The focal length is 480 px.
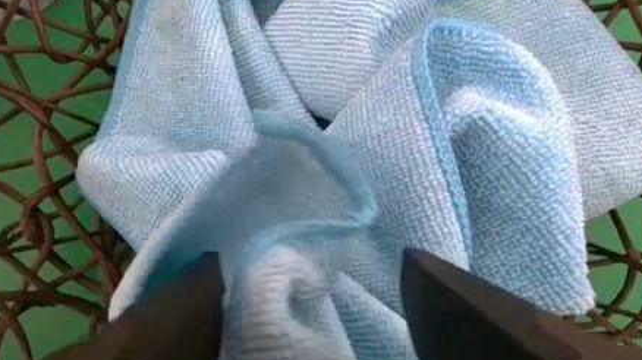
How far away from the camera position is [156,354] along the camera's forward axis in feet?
0.20

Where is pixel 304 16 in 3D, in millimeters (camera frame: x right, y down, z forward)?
(-6, -54, 160)

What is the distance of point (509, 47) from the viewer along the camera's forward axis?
0.15 metres

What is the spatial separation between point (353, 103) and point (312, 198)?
0.142 ft

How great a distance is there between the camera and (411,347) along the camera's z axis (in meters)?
0.12

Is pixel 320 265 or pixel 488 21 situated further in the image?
pixel 488 21

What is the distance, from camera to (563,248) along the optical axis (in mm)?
135

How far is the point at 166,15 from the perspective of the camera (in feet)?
0.57

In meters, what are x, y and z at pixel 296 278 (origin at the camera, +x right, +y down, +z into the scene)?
(-0.006, 0.022, 0.106)

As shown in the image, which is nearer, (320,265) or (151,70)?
(320,265)

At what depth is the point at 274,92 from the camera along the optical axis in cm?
16.6

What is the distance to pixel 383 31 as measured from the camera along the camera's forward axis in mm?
153

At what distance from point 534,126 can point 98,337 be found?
0.398 ft

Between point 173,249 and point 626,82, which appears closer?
point 173,249

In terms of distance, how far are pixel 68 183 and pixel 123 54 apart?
57 millimetres

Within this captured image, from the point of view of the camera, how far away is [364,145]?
5.57 inches

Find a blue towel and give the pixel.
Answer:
[384,126]

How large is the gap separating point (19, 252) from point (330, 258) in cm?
12.8
